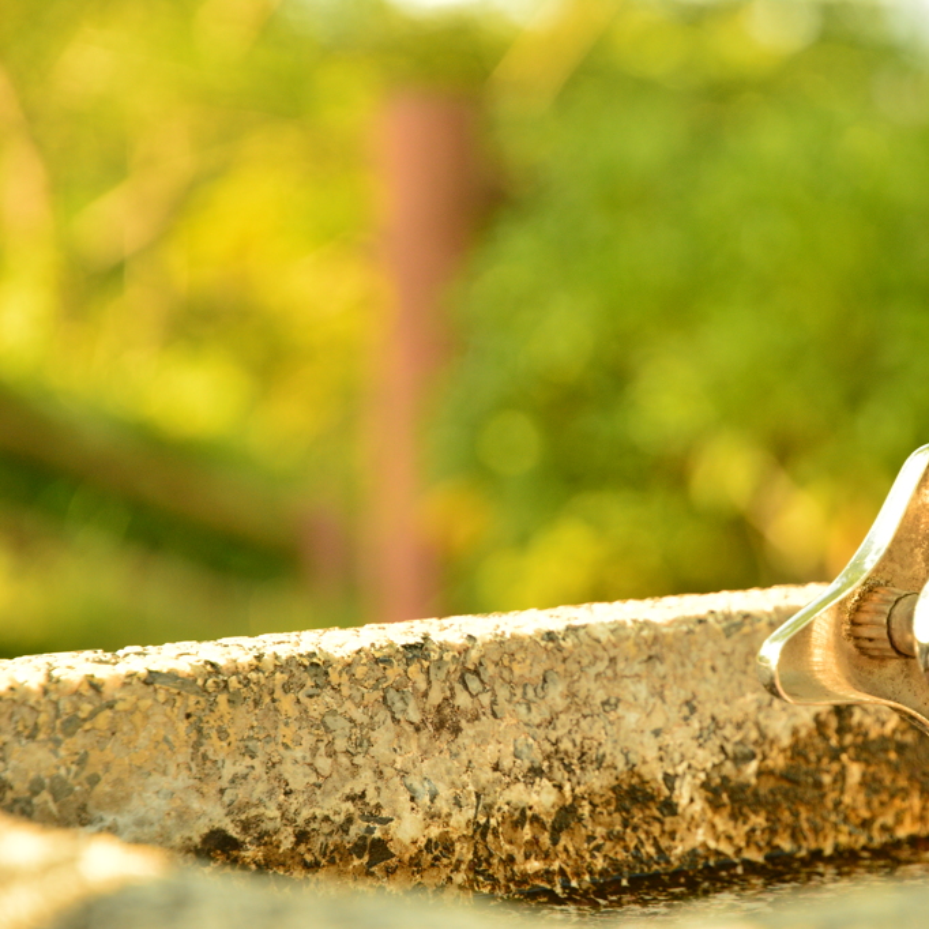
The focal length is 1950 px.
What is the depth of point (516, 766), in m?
0.44
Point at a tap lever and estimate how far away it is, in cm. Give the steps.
Position in the image: (884, 613)
Edge pixels: (882, 704), (921, 448)
Size in pixels = √((921 - 882)² + (704 - 448)²) = 259 px
Physical size ≈ 5.6 cm
Depth = focal length × physical size / size in pixels = 1950 × 5.6 / 259 = 42.2 cm
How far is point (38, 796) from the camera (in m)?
0.37
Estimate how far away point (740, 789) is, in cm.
46.5
